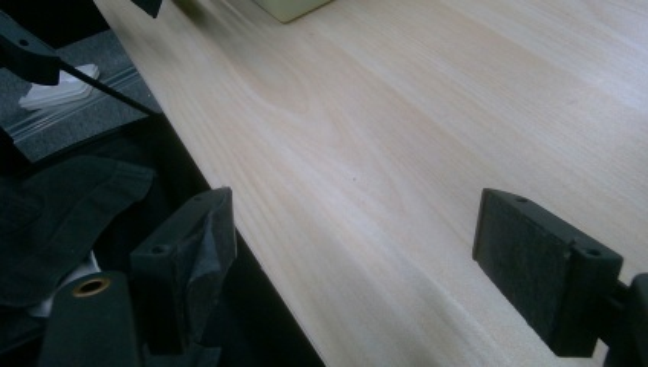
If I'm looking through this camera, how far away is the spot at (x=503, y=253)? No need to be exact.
approx. 3in

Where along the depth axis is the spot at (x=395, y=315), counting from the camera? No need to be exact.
approx. 5in

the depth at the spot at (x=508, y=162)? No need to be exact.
approx. 6in

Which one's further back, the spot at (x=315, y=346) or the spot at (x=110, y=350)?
the spot at (x=315, y=346)

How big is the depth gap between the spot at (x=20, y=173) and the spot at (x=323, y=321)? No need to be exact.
approx. 11in

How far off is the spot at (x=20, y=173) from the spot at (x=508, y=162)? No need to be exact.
approx. 21in

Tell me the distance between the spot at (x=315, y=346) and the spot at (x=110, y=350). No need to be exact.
approx. 3in

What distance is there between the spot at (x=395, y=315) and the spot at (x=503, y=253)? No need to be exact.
approx. 2in

